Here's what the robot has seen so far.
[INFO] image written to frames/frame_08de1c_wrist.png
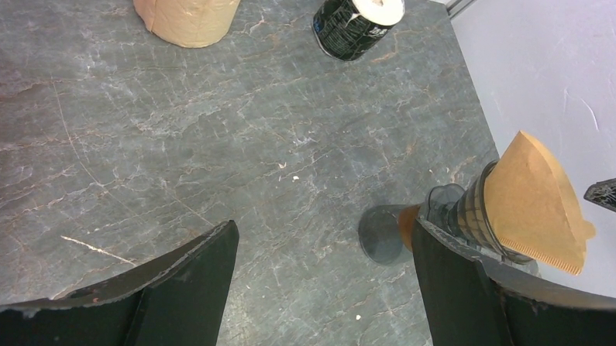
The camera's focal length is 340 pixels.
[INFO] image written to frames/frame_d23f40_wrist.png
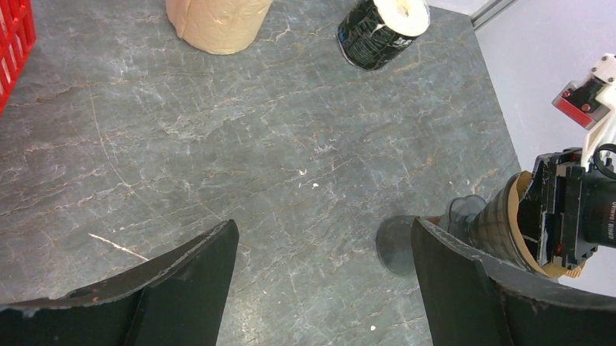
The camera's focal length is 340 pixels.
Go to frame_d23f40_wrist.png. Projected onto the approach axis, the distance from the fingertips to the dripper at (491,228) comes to 92 millimeters.
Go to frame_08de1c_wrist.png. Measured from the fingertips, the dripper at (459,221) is 244 millimeters away.
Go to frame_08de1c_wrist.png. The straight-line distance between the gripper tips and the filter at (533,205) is 229 millimeters.
